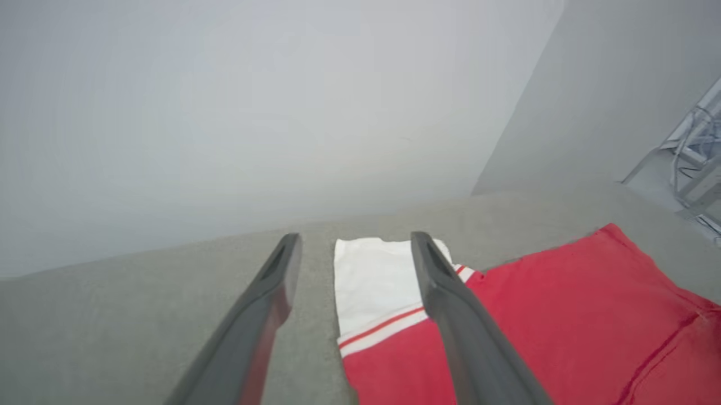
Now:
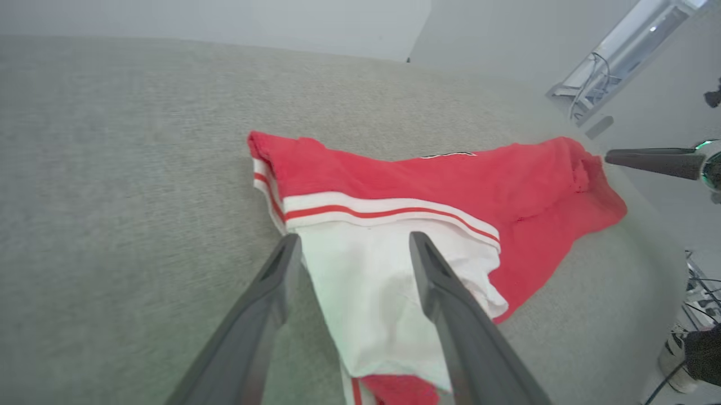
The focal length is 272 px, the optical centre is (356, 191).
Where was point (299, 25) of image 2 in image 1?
[387, 179]
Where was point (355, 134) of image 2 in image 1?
hidden
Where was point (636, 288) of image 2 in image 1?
out of view
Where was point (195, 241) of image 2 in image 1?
out of view
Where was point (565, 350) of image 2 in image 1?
out of view
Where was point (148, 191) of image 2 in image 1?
out of view
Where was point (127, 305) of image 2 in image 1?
out of view
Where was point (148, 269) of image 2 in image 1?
out of view
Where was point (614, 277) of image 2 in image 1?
out of view
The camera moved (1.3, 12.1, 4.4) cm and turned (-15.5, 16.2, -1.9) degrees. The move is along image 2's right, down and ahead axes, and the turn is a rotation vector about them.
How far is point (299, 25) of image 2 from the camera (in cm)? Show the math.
In image 1: (387, 179)
Lens distortion: small
Without the rotation = (387, 179) rotated by (15.5, -16.2, 1.9) degrees = (310, 101)
Parallax in y = 101 - 25 = 76 px
Pixels from centre = 101 - 191 = -90 px
Depth = (focal length × move down - pixels from centre × move ahead) / parallax = (272 × 12.1 - (-90) × 4.4) / 76 = (3291.2 - (-396)) / 76 = 3687.2 / 76 = 48.5 cm
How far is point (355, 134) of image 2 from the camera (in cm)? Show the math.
In image 1: hidden, so can't triangulate
Estimated depth ≈ 24.0 cm
